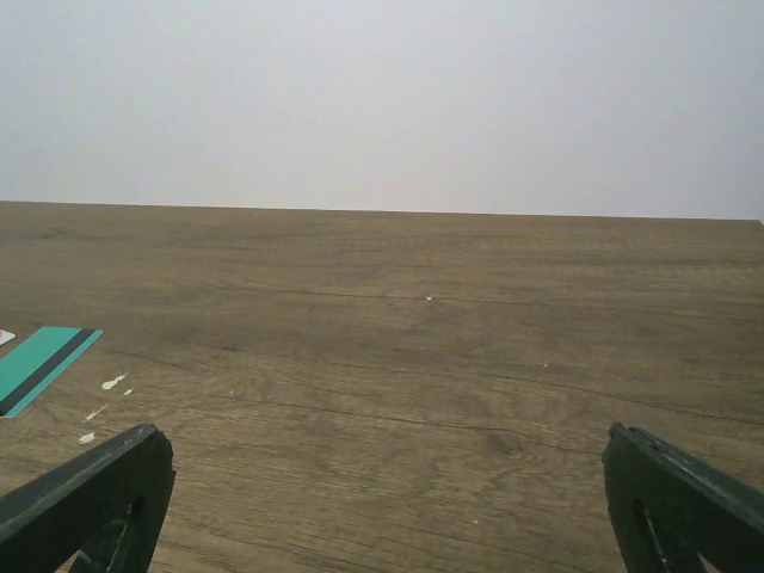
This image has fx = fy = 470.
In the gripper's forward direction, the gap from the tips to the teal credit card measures 19.3 cm.
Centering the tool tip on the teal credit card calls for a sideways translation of 24.4 cm to the left.
